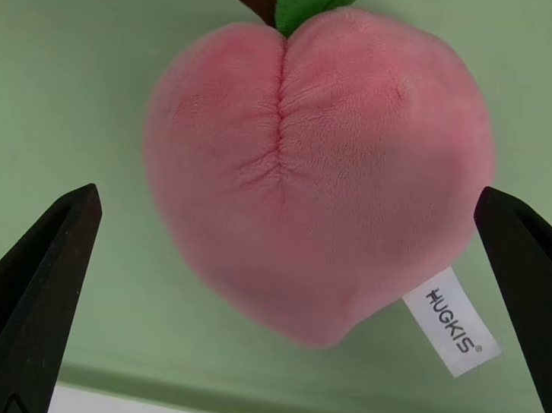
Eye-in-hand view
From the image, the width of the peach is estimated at 11.2 centimeters.
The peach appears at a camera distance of 14.9 centimeters.
